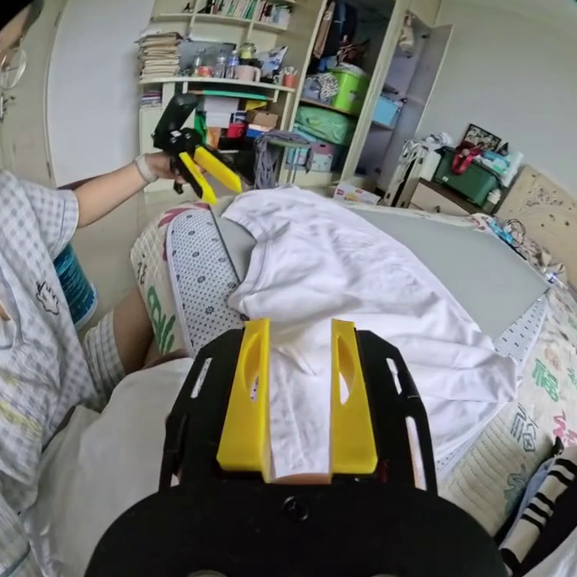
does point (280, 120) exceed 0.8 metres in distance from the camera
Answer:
Yes.
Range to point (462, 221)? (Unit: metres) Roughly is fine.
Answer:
1.10 metres.
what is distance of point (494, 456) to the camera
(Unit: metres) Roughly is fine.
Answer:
0.19 metres.
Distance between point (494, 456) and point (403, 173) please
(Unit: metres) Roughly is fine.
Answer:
2.30 metres.
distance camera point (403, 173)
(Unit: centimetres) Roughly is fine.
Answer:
193 centimetres.
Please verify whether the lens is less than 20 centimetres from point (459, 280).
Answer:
No.
